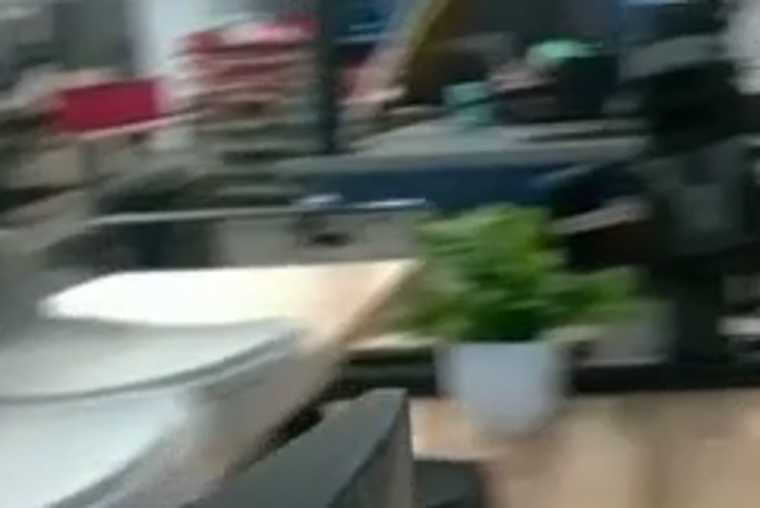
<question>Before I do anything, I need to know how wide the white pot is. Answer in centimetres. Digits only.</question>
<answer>8.4</answer>
